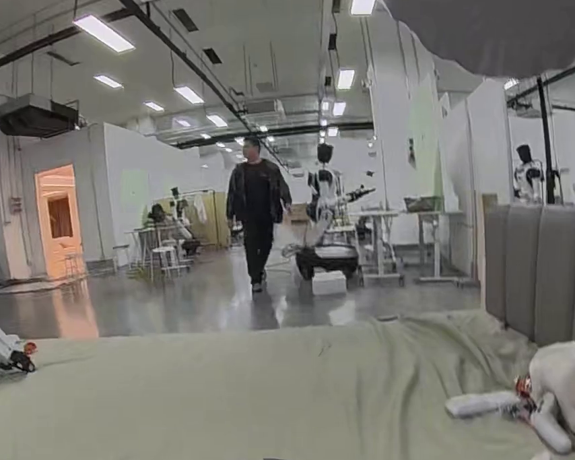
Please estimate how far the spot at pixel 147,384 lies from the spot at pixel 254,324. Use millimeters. 2140
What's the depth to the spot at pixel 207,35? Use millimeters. 7714
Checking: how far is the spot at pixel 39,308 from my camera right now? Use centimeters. 421.5
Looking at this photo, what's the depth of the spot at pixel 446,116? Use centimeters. 411.7
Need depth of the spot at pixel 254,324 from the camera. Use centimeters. 293.2
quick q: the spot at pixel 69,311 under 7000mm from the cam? yes
